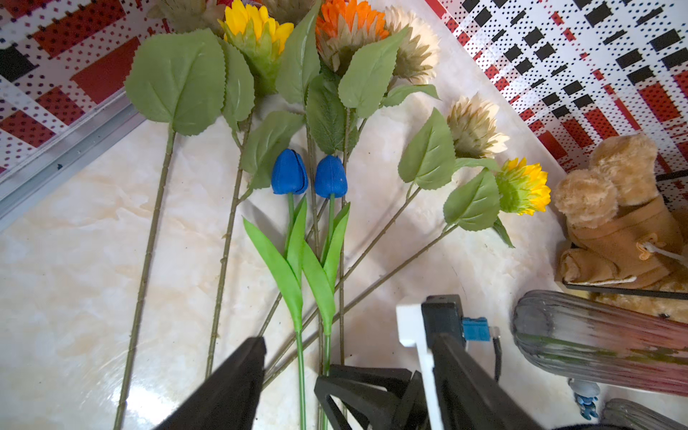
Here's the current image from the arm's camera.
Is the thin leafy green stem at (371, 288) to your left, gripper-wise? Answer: No.
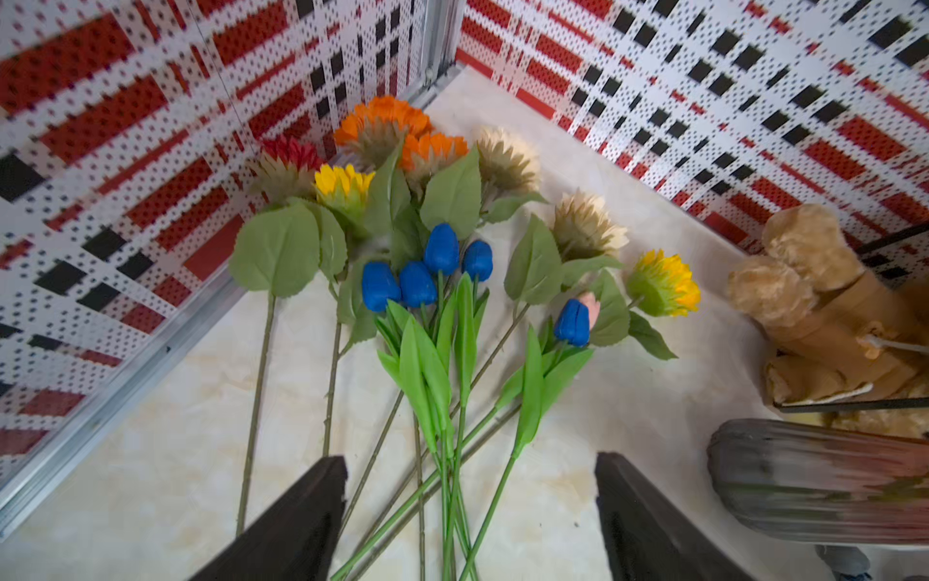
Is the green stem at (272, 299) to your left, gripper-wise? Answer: Yes.
